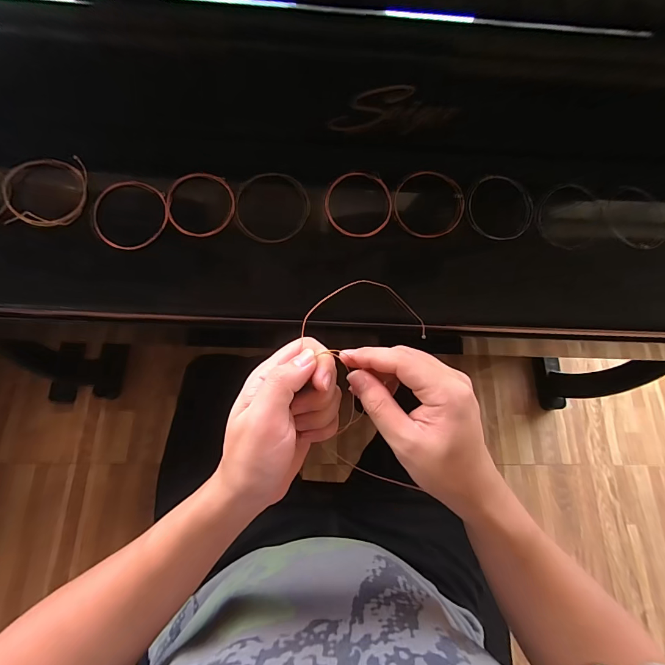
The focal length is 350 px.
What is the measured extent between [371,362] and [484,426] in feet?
3.205

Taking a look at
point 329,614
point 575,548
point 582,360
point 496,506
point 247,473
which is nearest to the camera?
point 247,473

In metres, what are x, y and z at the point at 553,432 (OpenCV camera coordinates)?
(0.670, 0.302, 1.073)

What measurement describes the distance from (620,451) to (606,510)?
0.584 ft

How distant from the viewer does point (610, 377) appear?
882 mm

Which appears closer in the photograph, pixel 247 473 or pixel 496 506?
pixel 247 473

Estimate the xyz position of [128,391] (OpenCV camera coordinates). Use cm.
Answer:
(-61.9, 18.0, 107.3)

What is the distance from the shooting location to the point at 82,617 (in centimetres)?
23.3

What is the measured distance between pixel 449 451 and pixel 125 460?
3.569ft

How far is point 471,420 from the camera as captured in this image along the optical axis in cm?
21.6

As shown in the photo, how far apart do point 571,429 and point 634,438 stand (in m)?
0.180

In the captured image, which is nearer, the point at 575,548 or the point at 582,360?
the point at 575,548

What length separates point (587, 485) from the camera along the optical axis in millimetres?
1032

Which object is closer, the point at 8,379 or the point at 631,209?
the point at 631,209

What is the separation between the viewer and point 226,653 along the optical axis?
22.6 centimetres

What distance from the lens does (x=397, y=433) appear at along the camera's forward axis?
8.82 inches

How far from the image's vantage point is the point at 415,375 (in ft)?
0.719

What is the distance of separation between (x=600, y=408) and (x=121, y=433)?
145.4cm

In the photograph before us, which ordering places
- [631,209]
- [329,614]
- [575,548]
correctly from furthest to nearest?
[575,548]
[631,209]
[329,614]

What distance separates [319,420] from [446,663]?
6.76 inches

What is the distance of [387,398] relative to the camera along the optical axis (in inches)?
9.08

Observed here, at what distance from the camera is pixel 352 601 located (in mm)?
296

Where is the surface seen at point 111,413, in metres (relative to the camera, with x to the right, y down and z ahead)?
(-0.656, 0.240, 1.051)
